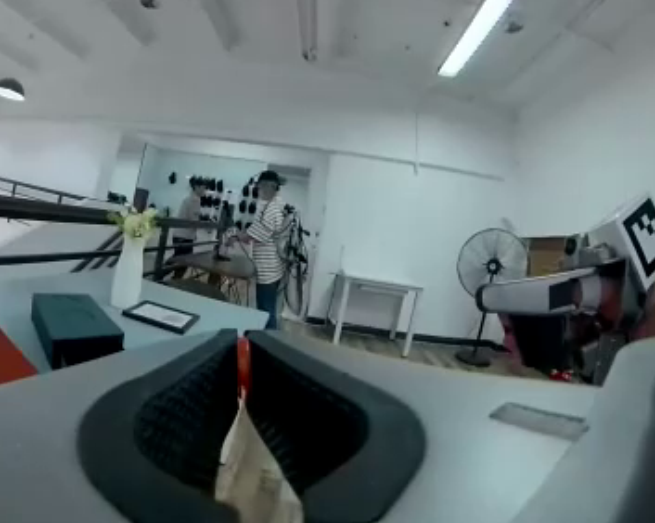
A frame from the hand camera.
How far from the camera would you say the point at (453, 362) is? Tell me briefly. In camera coordinates, the point at (453, 362) has a depth of 3161 mm.
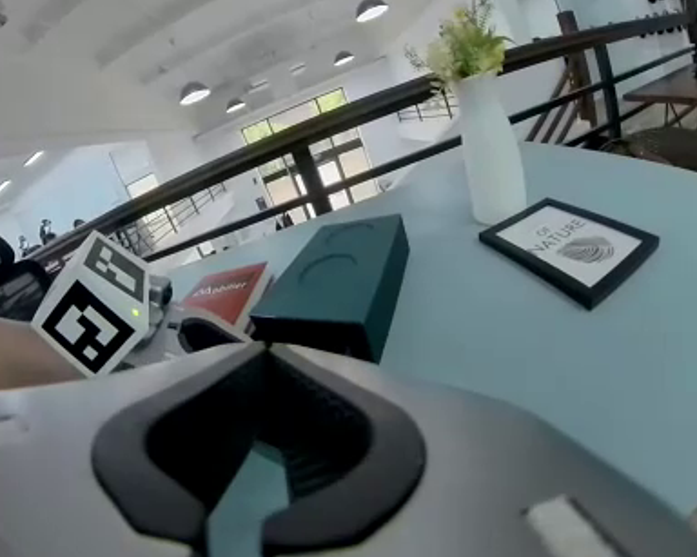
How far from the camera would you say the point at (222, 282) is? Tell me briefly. In camera coordinates, the point at (222, 282) has a depth of 507 mm.
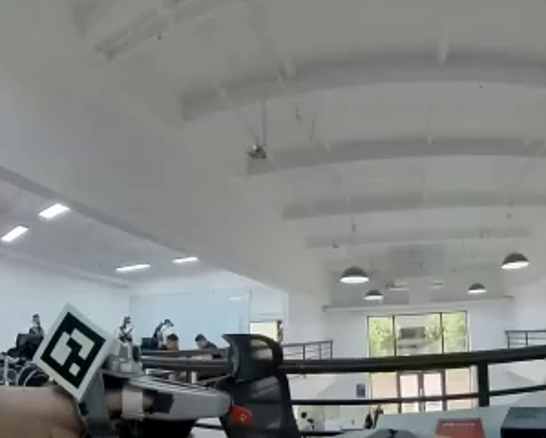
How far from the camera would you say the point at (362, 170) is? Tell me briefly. In camera coordinates, the point at (362, 170) has a depth of 4391 mm.
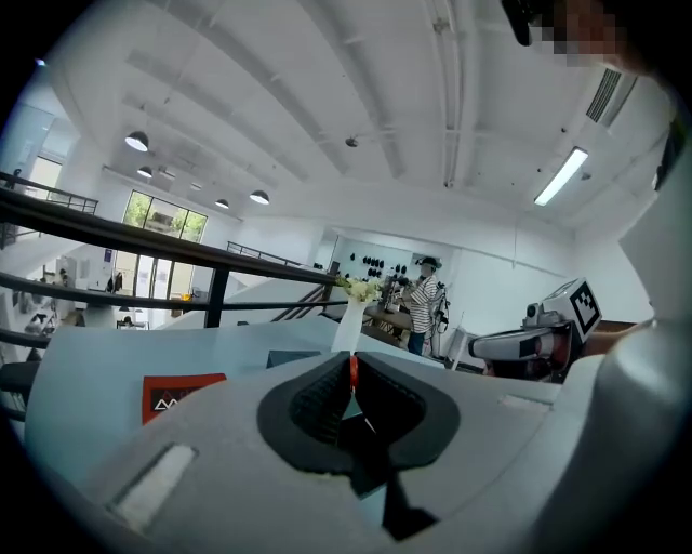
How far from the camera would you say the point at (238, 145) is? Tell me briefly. In camera coordinates, the point at (238, 145) has a depth of 3119 mm.
